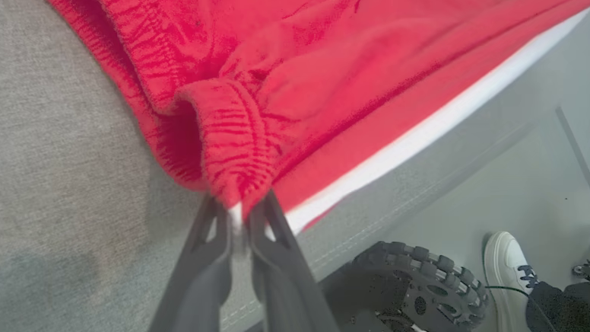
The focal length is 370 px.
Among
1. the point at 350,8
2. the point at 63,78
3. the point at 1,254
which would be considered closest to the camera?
the point at 1,254

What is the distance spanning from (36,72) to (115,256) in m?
0.085

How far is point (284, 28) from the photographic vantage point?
0.196 meters

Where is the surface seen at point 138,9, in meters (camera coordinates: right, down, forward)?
(-0.065, -0.065, 0.148)

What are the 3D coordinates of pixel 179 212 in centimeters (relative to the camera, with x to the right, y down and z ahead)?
(-5.7, 2.3, 17.8)

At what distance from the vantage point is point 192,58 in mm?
166

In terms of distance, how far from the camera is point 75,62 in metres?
0.153

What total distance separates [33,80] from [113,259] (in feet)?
0.271

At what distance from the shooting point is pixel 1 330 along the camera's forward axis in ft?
0.403

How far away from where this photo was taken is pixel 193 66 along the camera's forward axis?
166mm

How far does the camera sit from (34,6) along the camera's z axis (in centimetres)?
14.6

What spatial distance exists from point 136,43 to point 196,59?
2.8 centimetres

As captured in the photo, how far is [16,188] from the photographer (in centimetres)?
13.2

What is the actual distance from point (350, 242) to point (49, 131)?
176mm

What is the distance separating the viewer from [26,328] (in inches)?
5.05

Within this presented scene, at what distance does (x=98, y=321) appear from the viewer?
14.7 cm

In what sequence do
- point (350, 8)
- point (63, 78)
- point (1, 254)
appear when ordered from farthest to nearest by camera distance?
point (350, 8)
point (63, 78)
point (1, 254)

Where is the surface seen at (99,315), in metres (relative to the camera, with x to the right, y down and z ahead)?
(-0.082, 0.063, 0.147)

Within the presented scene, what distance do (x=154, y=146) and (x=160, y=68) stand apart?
0.034 metres

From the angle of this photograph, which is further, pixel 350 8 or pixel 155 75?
pixel 350 8

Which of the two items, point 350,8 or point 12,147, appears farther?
point 350,8

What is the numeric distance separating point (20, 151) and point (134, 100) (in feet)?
0.165
